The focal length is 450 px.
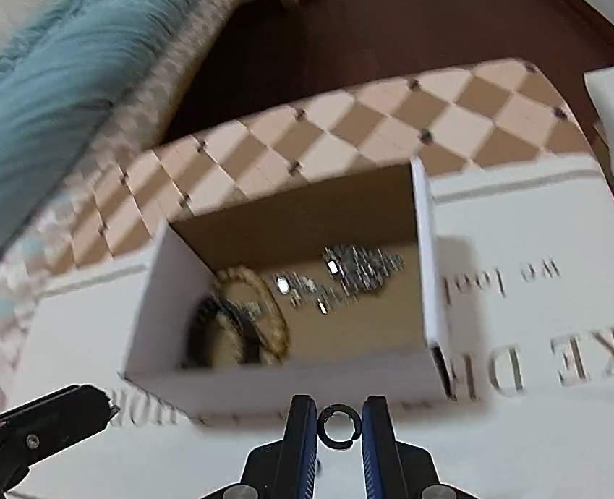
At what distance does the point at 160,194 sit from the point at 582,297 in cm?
41.1

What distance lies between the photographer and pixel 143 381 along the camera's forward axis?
23.5 centimetres

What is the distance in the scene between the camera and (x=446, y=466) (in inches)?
8.05

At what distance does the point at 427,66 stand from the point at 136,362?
4.140ft

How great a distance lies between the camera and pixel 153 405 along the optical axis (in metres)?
0.302

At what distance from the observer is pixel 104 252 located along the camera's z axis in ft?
1.474

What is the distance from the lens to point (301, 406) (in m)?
0.109

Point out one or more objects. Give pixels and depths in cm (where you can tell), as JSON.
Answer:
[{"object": "blue quilt", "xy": [51, 43], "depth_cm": 61.8}, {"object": "small dark ring", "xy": [339, 425]}, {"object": "open white cardboard box", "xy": [168, 302], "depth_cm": 28.9}, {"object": "gold beaded bracelet", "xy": [268, 309]}]

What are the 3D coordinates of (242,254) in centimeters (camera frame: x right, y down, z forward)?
(-4.7, 0.4, 32.6)

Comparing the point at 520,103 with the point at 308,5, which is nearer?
the point at 520,103

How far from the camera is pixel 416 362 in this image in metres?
0.189

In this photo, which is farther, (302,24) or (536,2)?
(302,24)

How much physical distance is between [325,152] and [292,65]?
1.285 meters

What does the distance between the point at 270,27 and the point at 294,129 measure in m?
1.720

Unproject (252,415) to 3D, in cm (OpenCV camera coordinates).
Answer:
(-3.5, 10.4, 26.7)

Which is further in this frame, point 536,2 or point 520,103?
point 536,2

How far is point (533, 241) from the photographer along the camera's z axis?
26.5 centimetres

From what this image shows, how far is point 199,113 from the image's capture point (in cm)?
156.4
